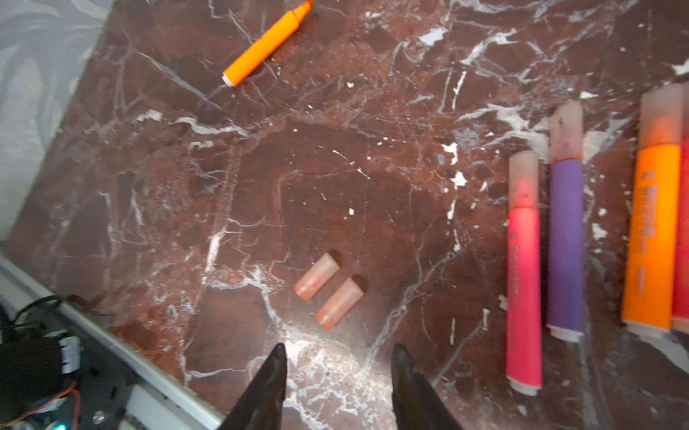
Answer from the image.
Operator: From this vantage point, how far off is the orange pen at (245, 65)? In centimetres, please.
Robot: 26.2cm
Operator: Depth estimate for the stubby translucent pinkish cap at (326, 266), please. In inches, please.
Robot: 7.3in
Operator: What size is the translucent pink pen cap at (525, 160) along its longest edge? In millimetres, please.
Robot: 35mm
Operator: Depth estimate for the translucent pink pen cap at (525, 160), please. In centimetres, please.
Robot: 15.4cm
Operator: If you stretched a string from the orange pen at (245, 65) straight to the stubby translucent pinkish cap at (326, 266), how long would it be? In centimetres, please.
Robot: 22.3cm
